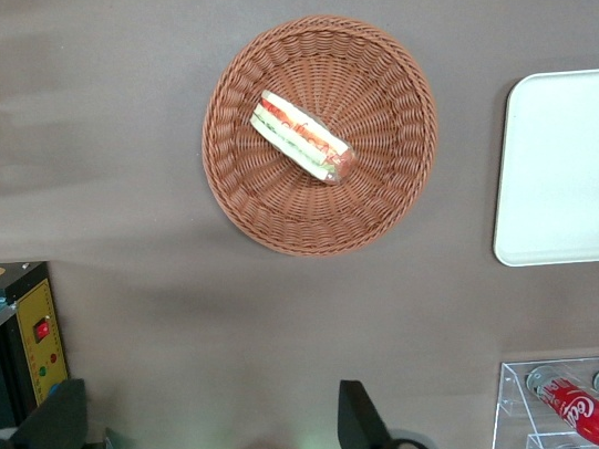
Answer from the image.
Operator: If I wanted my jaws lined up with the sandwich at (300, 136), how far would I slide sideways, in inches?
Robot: Right 3.0 inches
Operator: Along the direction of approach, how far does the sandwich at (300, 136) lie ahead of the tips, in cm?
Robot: 35.9 centimeters
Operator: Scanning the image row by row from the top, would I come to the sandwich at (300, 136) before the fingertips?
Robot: Yes
